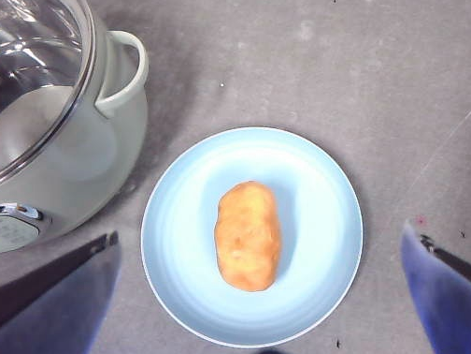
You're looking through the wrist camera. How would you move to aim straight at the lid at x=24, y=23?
232 mm to the left, then 47 mm up
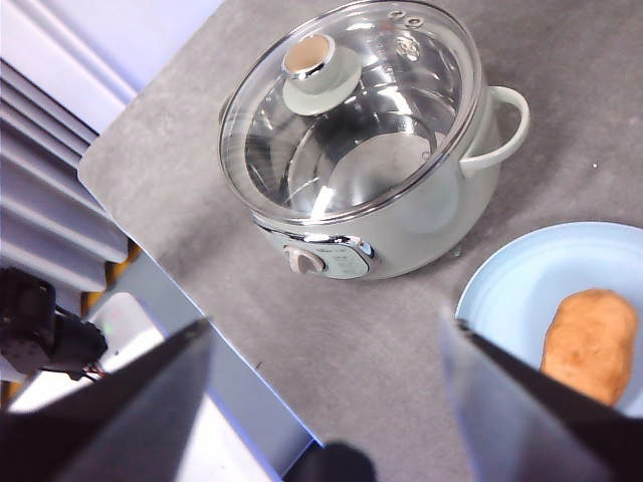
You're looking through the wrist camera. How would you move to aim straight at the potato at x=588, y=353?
175 mm to the right, then 110 mm down
